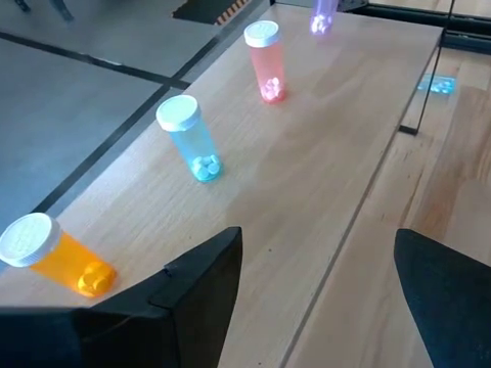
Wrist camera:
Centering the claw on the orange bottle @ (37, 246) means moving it 13.4 centimetres to the left and 2.6 centimetres down.
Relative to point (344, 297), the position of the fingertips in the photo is higher.
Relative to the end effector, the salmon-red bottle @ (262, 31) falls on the left.
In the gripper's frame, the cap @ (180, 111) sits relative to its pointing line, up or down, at 3.0 centimetres up.
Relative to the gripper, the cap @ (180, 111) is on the left.
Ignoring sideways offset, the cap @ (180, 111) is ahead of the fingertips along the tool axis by 10.8 centimetres.
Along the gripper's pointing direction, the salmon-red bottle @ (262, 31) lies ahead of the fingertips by 17.4 centimetres.
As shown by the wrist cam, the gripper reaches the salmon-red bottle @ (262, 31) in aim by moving up.
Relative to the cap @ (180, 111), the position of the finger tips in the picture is lower.
